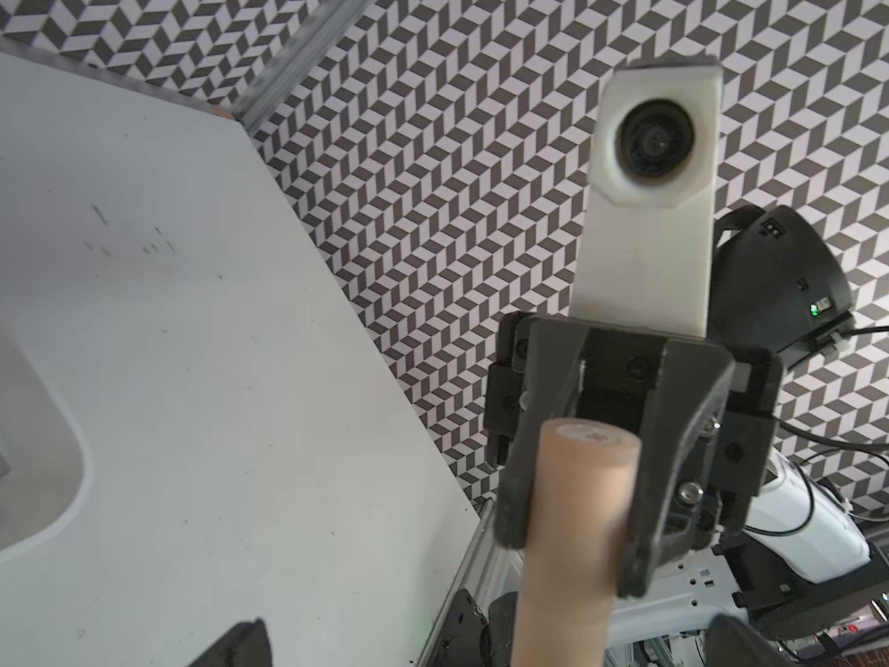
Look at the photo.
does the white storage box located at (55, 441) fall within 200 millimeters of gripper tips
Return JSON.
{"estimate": false}
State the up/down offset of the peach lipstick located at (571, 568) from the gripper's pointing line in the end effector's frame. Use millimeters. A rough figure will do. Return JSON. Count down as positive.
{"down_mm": -3}
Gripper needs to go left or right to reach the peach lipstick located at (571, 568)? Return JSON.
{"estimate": "right"}
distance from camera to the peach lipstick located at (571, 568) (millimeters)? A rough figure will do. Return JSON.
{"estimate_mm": 105}
